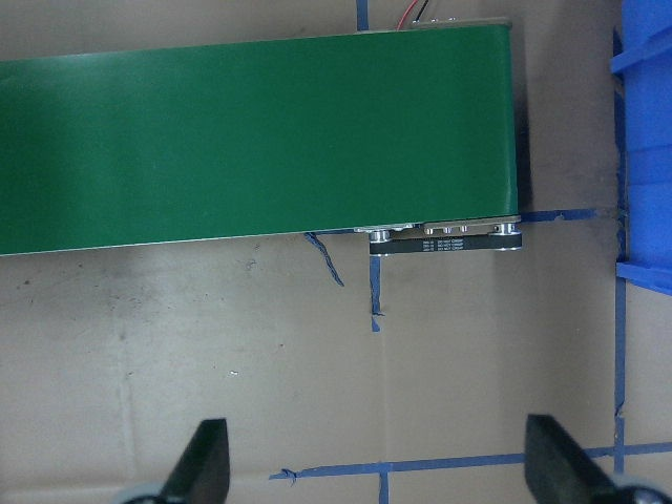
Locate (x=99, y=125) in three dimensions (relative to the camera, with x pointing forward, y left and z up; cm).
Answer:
(38.1, 18.7, 9.9)

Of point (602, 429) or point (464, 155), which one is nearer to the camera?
point (464, 155)

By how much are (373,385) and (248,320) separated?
0.449ft

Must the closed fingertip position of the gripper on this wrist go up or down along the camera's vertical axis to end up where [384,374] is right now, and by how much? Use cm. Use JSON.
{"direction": "down", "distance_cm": 6.2}

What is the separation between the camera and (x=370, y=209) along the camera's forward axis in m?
0.389

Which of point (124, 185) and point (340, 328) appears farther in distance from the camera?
point (340, 328)

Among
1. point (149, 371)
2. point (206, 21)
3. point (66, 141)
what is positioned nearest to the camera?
point (66, 141)

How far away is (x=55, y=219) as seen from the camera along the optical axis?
1.269 feet

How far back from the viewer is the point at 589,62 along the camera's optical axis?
0.451 meters

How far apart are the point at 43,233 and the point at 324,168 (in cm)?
23.0

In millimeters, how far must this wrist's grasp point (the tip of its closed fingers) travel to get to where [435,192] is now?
260

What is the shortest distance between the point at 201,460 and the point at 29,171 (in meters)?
0.358

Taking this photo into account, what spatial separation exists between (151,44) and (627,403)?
57.1 centimetres

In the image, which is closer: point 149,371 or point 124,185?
point 124,185

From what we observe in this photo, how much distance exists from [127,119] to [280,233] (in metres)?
0.148

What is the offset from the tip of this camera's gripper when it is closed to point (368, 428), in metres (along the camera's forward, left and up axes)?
(0.321, -0.018, -0.117)

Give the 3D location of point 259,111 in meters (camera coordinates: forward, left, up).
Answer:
(0.381, 0.061, 0.110)

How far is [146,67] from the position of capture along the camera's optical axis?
37.6cm

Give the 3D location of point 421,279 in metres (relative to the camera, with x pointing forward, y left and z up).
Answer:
(0.468, -0.080, -0.027)

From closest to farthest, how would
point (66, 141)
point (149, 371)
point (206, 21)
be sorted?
point (66, 141), point (206, 21), point (149, 371)

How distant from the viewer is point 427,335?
1.553ft

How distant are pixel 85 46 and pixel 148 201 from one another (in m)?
0.175

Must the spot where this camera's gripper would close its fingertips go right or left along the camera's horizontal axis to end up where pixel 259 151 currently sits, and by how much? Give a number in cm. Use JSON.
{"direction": "left", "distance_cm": 7.3}

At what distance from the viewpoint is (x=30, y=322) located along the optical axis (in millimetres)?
463

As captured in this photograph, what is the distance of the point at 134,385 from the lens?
47.2 centimetres

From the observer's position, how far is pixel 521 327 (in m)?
0.475

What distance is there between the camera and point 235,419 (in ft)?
1.566
